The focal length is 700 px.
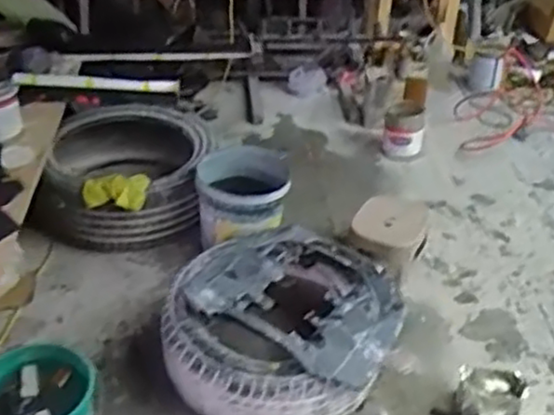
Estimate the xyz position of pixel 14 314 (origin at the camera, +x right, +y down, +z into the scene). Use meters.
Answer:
(-0.823, 0.337, 2.153)

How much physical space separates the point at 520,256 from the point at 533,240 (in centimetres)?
11.7

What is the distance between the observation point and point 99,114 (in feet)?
8.728

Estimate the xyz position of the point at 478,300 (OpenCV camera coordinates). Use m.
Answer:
(0.639, 0.295, 2.265)

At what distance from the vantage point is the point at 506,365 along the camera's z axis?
2.040 m

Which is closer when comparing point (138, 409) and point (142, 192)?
point (138, 409)

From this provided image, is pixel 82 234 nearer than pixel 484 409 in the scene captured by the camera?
No

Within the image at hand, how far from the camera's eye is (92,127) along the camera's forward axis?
2755mm

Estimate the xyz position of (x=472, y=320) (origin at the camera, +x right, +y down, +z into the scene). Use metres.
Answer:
(0.601, 0.348, 2.189)

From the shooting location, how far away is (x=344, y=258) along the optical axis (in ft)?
6.646

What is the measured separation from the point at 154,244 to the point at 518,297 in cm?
121.8

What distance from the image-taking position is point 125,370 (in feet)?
6.610

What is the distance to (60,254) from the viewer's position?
7.774 ft

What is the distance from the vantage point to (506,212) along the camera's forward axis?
2672 millimetres

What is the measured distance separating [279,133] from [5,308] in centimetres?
133.8

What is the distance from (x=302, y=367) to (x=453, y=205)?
3.942ft

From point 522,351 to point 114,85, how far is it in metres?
1.587

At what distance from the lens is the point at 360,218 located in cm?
236.7

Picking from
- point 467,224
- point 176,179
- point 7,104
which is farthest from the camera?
point 467,224

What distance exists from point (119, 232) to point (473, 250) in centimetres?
122.2

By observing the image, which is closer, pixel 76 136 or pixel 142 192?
pixel 142 192

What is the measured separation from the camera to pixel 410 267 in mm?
2341

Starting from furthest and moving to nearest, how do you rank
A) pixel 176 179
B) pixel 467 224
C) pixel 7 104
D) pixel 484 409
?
pixel 467 224 > pixel 176 179 > pixel 7 104 > pixel 484 409
